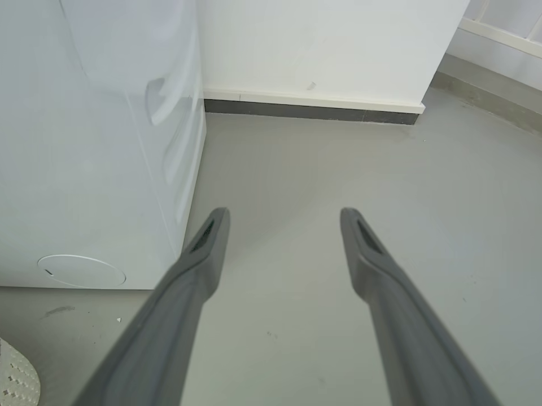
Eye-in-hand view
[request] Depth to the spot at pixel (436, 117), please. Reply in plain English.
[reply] The photo places the spot at pixel (436, 117) at a depth of 0.977 m.
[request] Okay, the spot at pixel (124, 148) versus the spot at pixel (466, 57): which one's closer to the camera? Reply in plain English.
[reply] Of the spot at pixel (124, 148) and the spot at pixel (466, 57), the shallower in depth is the spot at pixel (124, 148).
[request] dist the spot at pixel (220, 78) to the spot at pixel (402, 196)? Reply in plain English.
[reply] Measured in 3D, the distance from the spot at pixel (220, 78) to the spot at pixel (402, 196) is 0.604 m.
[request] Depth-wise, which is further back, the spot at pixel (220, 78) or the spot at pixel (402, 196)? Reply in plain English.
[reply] Of the spot at pixel (220, 78) and the spot at pixel (402, 196), the more distant from the viewpoint is the spot at pixel (220, 78).
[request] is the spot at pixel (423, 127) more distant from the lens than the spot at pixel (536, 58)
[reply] Nope
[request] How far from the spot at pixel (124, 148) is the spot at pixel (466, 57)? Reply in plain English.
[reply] In the real scene, the spot at pixel (466, 57) and the spot at pixel (124, 148) are separated by 1.566 m, point to point.
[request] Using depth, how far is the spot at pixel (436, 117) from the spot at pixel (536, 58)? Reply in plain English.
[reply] In the real scene, the spot at pixel (436, 117) and the spot at pixel (536, 58) are separated by 0.582 m, point to point.
